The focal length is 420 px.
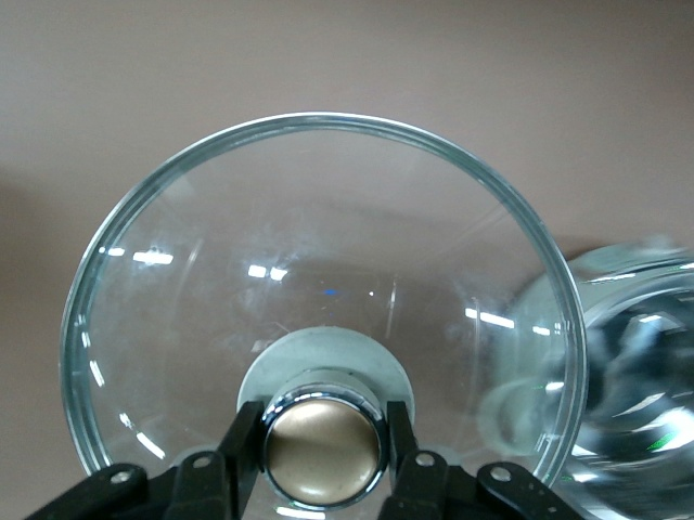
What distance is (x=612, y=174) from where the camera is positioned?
1.395ft

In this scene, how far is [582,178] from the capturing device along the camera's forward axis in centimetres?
42.7

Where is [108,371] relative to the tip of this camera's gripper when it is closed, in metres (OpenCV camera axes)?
(-0.106, -0.011, 0.037)

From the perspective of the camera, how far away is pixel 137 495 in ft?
0.34

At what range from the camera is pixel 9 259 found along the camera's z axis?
48.2 cm

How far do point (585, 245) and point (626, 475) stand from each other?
21.8 cm

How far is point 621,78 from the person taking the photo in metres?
0.41

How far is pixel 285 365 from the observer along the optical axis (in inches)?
6.25

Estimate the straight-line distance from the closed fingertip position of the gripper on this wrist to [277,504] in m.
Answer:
0.08

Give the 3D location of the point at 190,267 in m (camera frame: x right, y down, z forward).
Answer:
(-0.084, 0.001, 0.219)

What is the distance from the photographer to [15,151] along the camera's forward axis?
18.19 inches

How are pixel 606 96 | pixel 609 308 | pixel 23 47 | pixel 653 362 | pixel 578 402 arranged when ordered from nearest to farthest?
pixel 578 402 → pixel 609 308 → pixel 653 362 → pixel 606 96 → pixel 23 47

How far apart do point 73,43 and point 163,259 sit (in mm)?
384

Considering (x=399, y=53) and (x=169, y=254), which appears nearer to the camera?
(x=169, y=254)

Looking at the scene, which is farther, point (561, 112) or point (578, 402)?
point (561, 112)

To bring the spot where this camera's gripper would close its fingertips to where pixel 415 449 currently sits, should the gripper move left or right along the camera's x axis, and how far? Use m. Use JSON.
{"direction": "right", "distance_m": 0.029}

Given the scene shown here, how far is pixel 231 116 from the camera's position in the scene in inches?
17.36

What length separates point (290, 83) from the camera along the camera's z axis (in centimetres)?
43.2

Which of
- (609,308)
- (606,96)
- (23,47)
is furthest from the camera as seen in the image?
(23,47)

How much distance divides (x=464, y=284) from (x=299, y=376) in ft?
0.87

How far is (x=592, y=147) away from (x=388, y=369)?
1.257 feet

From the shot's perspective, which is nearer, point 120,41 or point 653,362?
point 653,362

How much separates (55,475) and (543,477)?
1.915 ft

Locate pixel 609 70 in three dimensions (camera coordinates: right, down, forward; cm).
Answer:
(25.6, -19.1, 41.0)

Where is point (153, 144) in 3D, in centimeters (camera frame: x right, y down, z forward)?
(-21.3, -13.0, 45.1)

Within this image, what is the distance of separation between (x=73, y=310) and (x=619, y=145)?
1.577 feet

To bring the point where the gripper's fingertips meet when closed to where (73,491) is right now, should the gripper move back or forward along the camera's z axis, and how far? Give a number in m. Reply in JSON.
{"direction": "back", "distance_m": 0.063}
